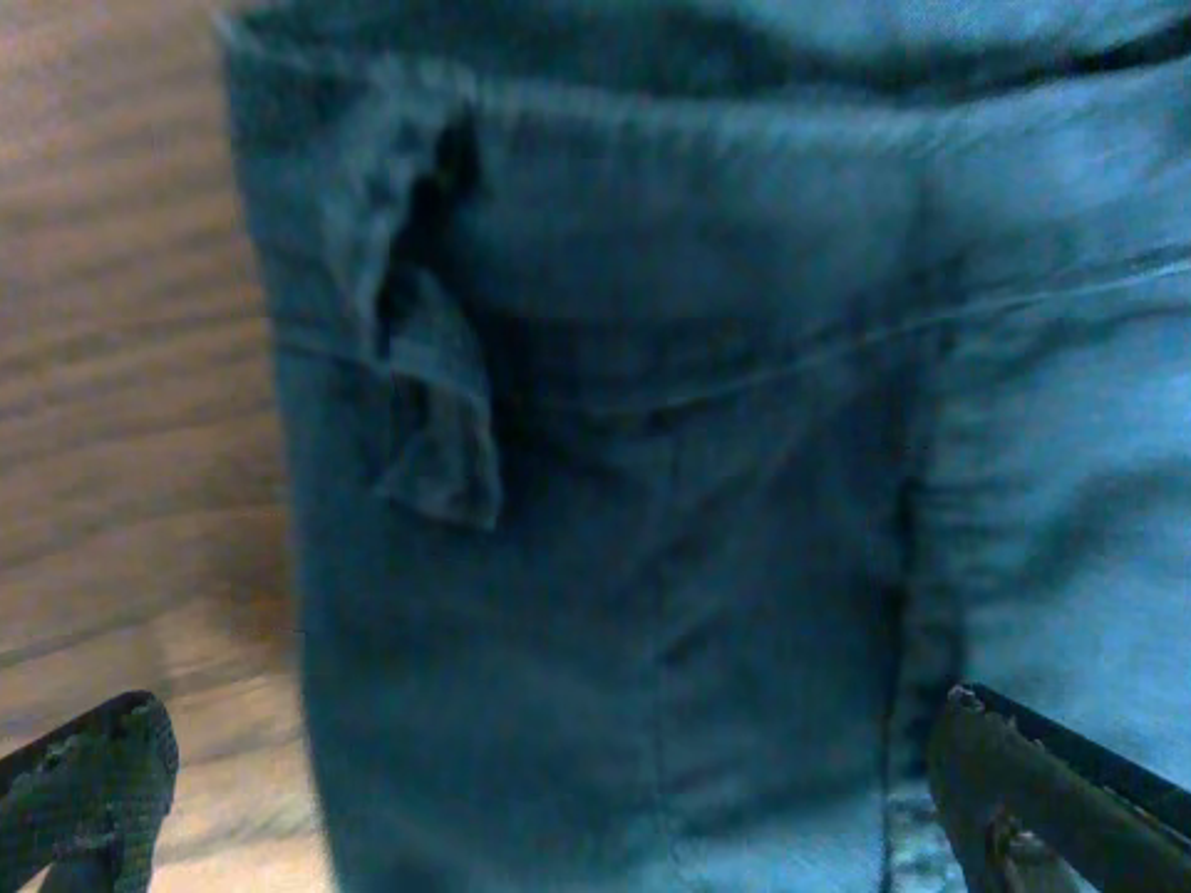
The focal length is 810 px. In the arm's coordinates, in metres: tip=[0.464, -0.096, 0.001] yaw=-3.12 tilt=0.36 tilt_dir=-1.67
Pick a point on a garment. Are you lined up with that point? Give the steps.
Garment: at (810, 360)
Where the gripper would land: (544, 714)
Gap right in the image ≈ 0.032 m
Gap up in the image ≈ 0.044 m
Image right, in the arm's axes = (cos(yaw), sin(yaw)) = (cos(-3.12), sin(-3.12)) = (-1.000, -0.022)
Image up, in the arm's axes = (-sin(yaw), cos(yaw)) = (0.022, -1.000)
Move = gap right * image right + gap up * image up = 0.032 * (-1.000, -0.022) + 0.044 * (0.022, -1.000) = (-0.031, -0.045) m
Target = tip + move = (0.464, -0.096) + (-0.031, -0.045) = (0.433, -0.141) m
Distance to move = sqrt((-0.031)^2 + (-0.045)^2) = 0.055 m
Lined up (within 0.02 m)? 0.055 >= 0.02, so no
